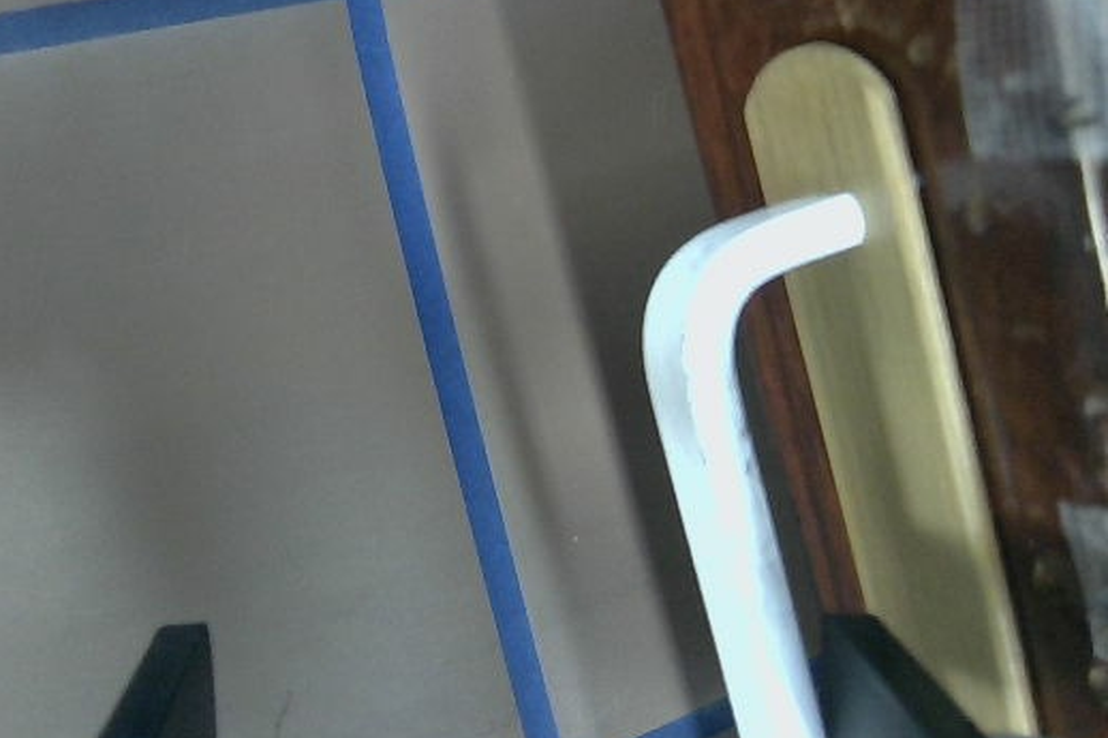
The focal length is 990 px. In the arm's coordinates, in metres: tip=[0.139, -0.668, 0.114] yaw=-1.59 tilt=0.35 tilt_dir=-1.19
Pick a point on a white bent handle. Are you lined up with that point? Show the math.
White bent handle: pixel (702, 291)
Spot straight below the gripper: (342, 506)
Gap right in the image ≈ 0.009 m
Gap up in the image ≈ 0.055 m
Image right, in the arm's axes = (cos(yaw), sin(yaw)) = (cos(-1.59), sin(-1.59)) = (-0.019, -1.000)
Image up, in the arm's axes = (-sin(yaw), cos(yaw)) = (1.000, -0.019)
Move = gap right × image right + gap up × image up = 0.009 × (-0.019, -1.000) + 0.055 × (1.000, -0.019) = (0.055, -0.010) m
Goal = tip + move = (0.139, -0.668) + (0.055, -0.010) = (0.194, -0.678) m
Length of the move = √(0.055² + (-0.010)²) = 0.056 m
Lined up (within 0.02 m)? 0.056 ≥ 0.02, so no
